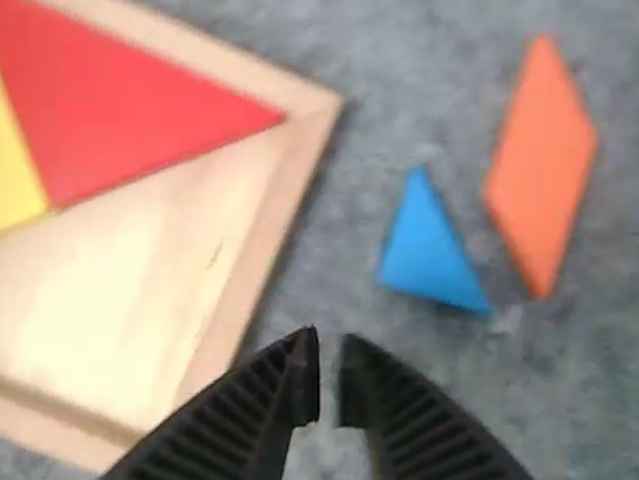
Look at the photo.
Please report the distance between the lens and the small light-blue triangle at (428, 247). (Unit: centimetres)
approx. 17.0 centimetres
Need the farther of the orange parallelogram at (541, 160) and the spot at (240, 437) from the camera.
the orange parallelogram at (541, 160)
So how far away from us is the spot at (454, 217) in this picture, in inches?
approx. 6.9 inches
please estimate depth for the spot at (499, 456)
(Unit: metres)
approx. 0.089 metres
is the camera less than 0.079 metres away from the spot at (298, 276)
nope
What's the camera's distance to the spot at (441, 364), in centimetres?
approx. 17.7 centimetres
